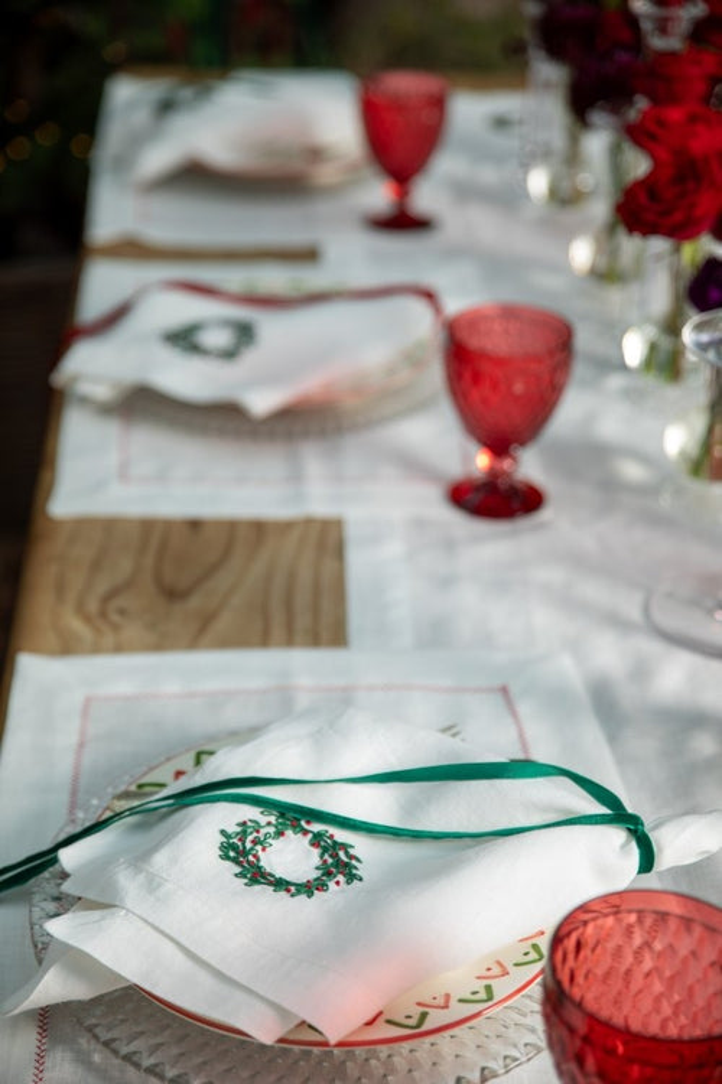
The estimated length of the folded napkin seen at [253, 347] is 0.3 metres.
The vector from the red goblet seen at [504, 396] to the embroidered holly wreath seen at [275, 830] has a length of 0.5 metres.
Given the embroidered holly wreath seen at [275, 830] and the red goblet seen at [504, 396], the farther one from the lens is the red goblet.
